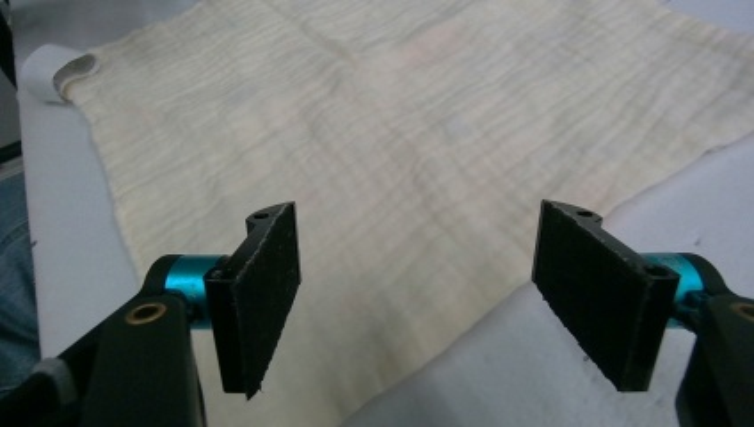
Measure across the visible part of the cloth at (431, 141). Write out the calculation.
Physical span: about 29.3 cm
Opposite edges: (139, 269), (703, 24)
Span in the image = sqrt((703 - 139)^2 + (269 - 24)^2) = 615 px
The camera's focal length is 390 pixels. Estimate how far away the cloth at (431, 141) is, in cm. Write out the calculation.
Depth = focal length * physical span / span in the image = 390 * 29.3 / 615 = 18.6 cm
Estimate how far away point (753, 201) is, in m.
0.14
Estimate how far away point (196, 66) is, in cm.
23.8
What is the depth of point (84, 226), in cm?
17.9
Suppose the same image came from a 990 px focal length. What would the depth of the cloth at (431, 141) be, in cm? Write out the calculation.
Depth = focal length * physical span / span in the image = 990 * 29.3 / 615 = 47.2 cm
